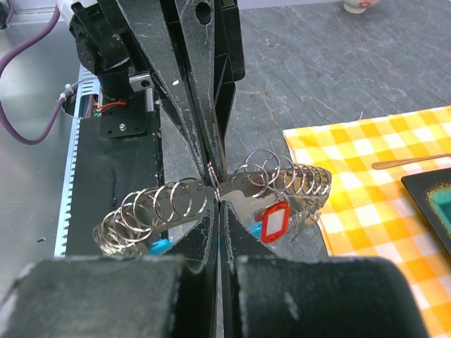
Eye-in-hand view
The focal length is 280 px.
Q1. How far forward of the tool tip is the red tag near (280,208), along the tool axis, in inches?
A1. 0.5

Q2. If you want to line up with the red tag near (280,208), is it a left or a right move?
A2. right

